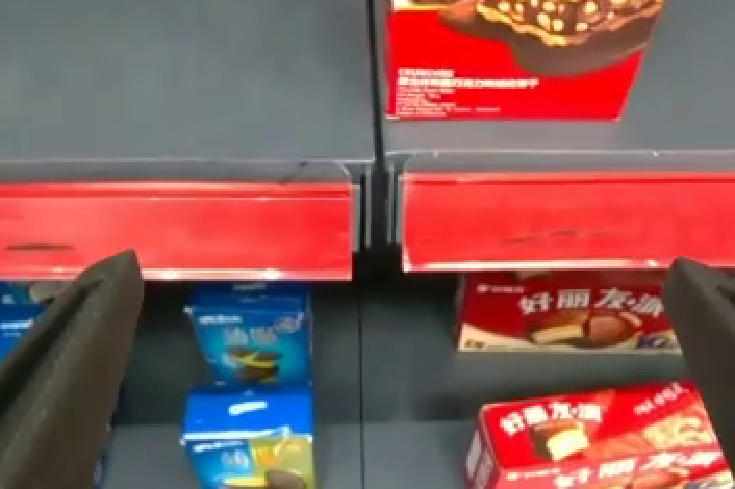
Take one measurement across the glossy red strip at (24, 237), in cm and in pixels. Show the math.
Physical size ≈ 3.6 cm
Endpoints: (24, 184), (24, 277)
Size in the image = 277 - 184 = 93 px
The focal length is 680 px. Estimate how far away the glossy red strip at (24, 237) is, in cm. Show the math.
Distance = focal length · physical size / size in the image = 680 · 3.6 / 93 = 26.3 cm
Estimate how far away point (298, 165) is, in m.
0.251
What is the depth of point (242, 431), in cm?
46.3
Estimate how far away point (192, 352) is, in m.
0.629
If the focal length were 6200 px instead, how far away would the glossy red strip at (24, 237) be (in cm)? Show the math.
Distance = focal length · physical size / size in the image = 6200 · 3.6 / 93 = 240.0 cm
